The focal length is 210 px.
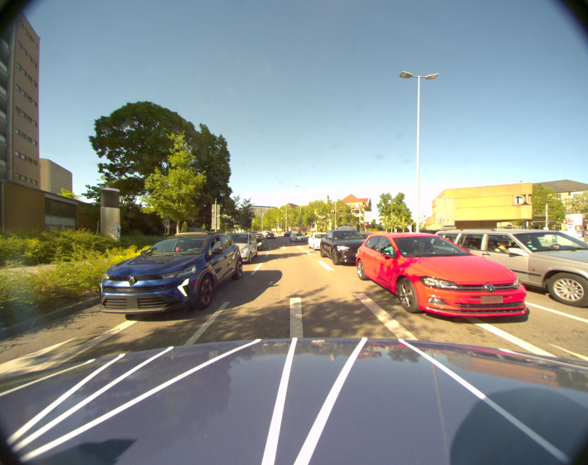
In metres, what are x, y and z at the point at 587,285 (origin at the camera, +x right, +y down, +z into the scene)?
(5.09, 0.88, 3.59)

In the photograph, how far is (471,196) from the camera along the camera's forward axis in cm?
2922

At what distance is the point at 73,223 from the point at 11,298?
89.1 ft

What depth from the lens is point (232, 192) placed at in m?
33.0

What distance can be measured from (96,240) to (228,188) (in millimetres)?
20845

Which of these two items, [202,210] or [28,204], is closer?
[28,204]

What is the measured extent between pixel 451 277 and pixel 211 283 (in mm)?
4664

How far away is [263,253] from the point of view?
53.5ft

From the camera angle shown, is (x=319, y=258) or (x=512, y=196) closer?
(x=319, y=258)

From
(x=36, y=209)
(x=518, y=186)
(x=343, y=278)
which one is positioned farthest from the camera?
(x=518, y=186)

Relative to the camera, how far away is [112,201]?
43.7 ft

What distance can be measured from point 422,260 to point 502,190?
112ft

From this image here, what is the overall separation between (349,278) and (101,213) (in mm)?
15498

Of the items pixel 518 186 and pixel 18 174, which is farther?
pixel 18 174

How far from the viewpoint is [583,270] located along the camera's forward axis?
3.65 m

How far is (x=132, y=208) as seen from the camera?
1341 inches

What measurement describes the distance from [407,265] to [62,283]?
752cm

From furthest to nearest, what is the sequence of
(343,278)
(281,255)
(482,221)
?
(482,221) → (281,255) → (343,278)

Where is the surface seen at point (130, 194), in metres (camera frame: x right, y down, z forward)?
(-23.46, -5.76, 29.47)

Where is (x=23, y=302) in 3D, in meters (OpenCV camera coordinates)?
(-5.11, 1.26, 3.88)

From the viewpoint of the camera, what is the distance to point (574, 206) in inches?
2861

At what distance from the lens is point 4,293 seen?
12.3 feet

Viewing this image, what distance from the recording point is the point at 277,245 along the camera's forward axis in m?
26.3
